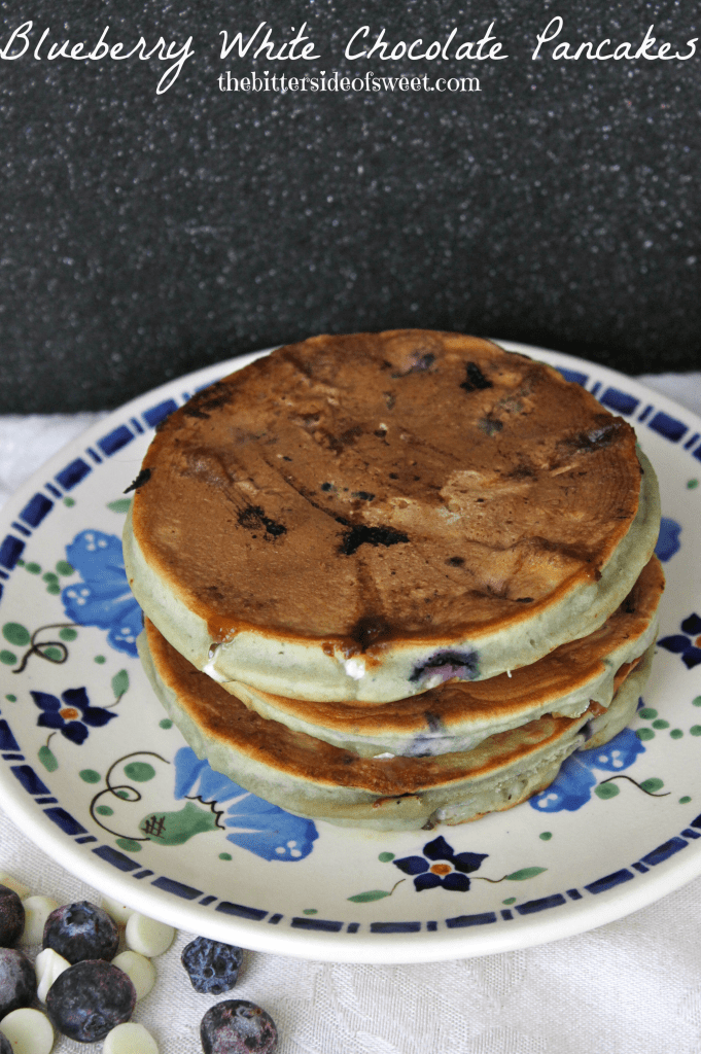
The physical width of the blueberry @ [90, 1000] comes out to 1.7 cm.
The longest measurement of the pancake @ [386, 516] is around 10.9 cm.
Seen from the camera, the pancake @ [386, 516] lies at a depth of 32.7 cm.
